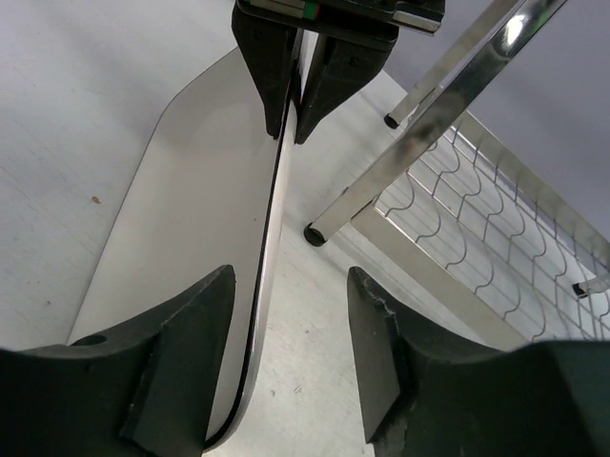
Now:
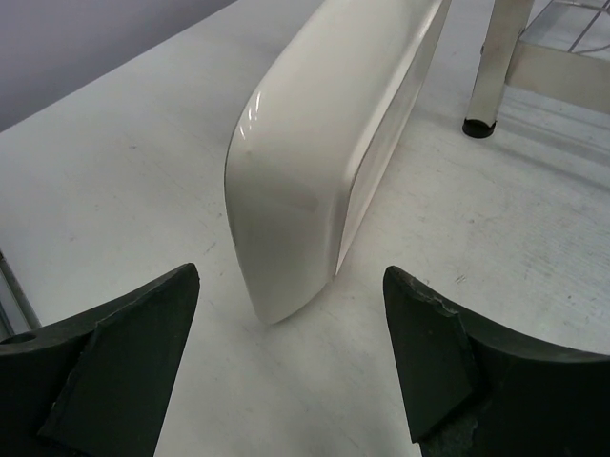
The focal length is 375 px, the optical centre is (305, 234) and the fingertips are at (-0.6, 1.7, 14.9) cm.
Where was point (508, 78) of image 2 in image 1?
[352, 218]
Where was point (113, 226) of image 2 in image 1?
out of view
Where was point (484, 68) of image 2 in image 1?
[342, 200]
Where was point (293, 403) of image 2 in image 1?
out of view
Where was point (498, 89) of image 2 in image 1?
[344, 219]
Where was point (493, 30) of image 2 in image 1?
[357, 185]
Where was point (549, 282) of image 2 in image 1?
[353, 390]
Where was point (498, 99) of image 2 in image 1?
[341, 225]
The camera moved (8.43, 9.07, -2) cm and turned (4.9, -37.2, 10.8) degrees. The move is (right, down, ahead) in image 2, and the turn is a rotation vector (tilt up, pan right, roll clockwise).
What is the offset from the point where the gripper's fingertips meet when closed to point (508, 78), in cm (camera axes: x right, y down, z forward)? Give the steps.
Match in image 1: (352, 218)
Lens distortion: small
Corrected for the turn = (352, 218) rotated by (-4.9, 37.2, -10.8) degrees = (667, 210)
Parallax in x = 667 - 508 = 159 px
Pixels from centre = 667 - 305 = 362 px
Depth = (focal length * move right - pixels from centre * move ahead) / parallax = (375 * 8.43 - 362 * (-2)) / 159 = (3161.25 - (-724)) / 159 = 3885.25 / 159 = 24.4 cm
Right of the camera: about 13.4 cm
Down from the camera: about -10.3 cm
From the fingertips = (right, down, depth) - fingertips = (13.4, -10.3, 24.4) - (-0.6, 1.7, 14.9) = (14.0, -12.0, 9.5) cm
Would closing now pinch that exact spot? no
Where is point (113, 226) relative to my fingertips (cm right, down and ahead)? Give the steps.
Match in image 1: out of view, so can't triangulate
Depth by eye: about 29.3 cm
Right of the camera = (x - centre x) * depth / focal length = (113 - 305) * 29.3 / 375 = -15.0 cm
Down from the camera = (y - centre y) * depth / focal length = (226 - 234) * 29.3 / 375 = -0.6 cm
From the fingertips = (right, down, depth) - fingertips = (-15.0, -0.6, 29.3) - (-0.6, 1.7, 14.9) = (-14.4, -2.3, 14.4) cm
Would closing now pinch that exact spot? no
